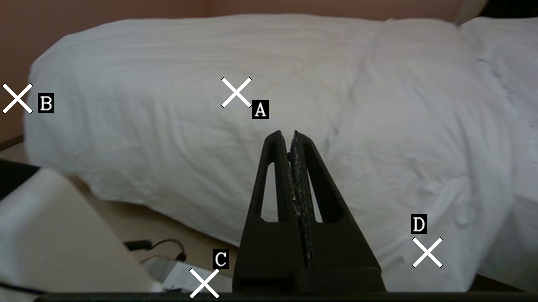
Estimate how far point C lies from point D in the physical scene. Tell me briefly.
Roughly 49.1 cm in a straight line.

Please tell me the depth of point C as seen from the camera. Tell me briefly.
About 65.2 cm.

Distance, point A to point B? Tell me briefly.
Straight line: 160.9 cm.

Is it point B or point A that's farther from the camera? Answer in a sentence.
Point B is deeper.

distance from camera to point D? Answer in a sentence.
I'd estimate 49.4 cm.

